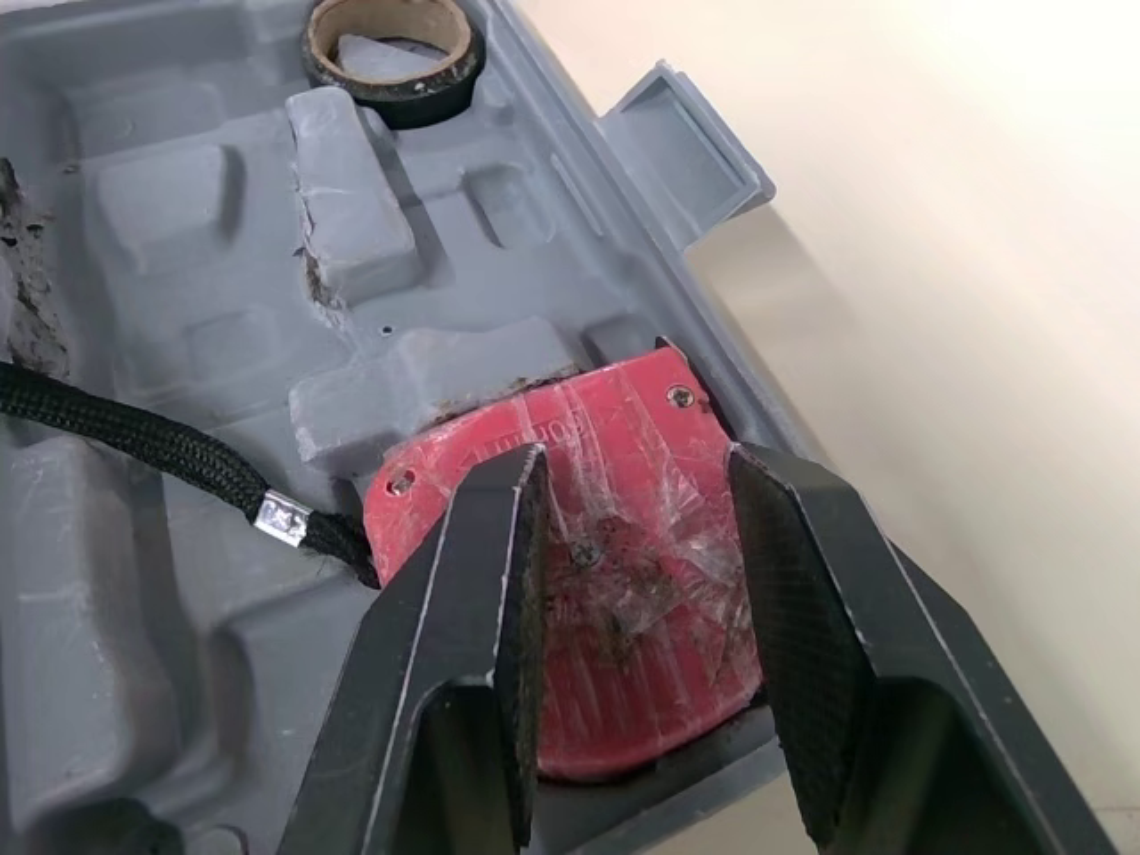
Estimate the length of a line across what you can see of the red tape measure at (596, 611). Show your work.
Actual size ≈ 5.5 cm
Edges: (508, 398), (658, 758)
Apparent size = √((658 − 508)² + (758 − 398)²) = 390 px
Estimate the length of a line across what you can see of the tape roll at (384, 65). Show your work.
Actual size ≈ 4.0 cm
Edges: (305, 65), (483, 65)
Apparent size = 483 − 305 = 178 px
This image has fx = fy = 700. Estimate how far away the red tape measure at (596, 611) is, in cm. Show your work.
Depth = focal length × actual size ÷ apparent size = 700 × 5.5 ÷ 390 = 9.9 cm
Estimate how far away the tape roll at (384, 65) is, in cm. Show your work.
Depth = focal length × actual size ÷ apparent size = 700 × 4.0 ÷ 178 = 15.7 cm
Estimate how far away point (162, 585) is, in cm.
10.4
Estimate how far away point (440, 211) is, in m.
0.145
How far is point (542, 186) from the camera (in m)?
0.150
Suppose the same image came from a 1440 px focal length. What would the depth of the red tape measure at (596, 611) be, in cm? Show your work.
Depth = focal length × actual size ÷ apparent size = 1440 × 5.5 ÷ 390 = 20.3 cm
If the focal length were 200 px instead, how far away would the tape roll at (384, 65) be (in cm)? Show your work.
Depth = focal length × actual size ÷ apparent size = 200 × 4.0 ÷ 178 = 4.5 cm
